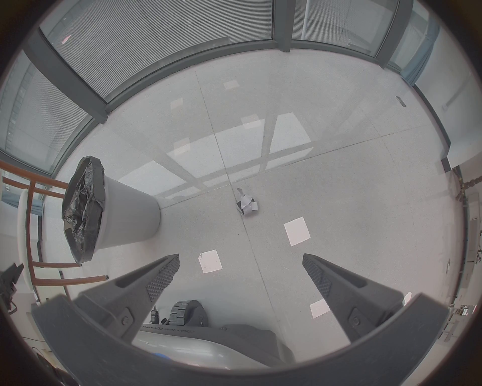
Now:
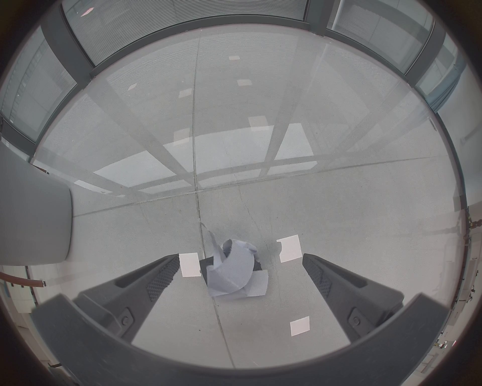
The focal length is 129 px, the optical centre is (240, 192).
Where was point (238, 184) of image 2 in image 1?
[243, 180]
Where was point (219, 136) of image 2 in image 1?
[233, 164]
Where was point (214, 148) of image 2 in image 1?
[232, 169]
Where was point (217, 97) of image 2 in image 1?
[228, 145]
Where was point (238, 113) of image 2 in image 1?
[238, 153]
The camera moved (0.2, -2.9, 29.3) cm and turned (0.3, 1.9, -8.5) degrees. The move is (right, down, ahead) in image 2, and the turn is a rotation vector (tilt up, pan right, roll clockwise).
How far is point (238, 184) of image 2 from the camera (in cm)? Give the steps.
Same point in image 1: (243, 180)
Lens distortion: small
Corrected for the turn = (243, 180) rotated by (-0.3, -1.9, 8.5) degrees = (240, 181)
Disparity in y = 181 - 184 = -3 px, too small to triangulate
Depth by eye ≈ 13.8 cm
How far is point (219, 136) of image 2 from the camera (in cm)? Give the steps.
Same point in image 1: (233, 164)
Lens distortion: small
Corrected for the turn = (233, 164) rotated by (-0.3, -1.9, 8.5) degrees = (233, 164)
Disparity in y = 164 - 136 = 28 px
Pixels from centre = 164 - 192 = -28 px
Depth = (focal length × move down - pixels from centre × move ahead) / disparity = (129 × (-2.9) - (-28) × 29.3) / 28 = (-374.1 - (-820.4)) / 28 = 446.3 / 28 = 15.9 cm
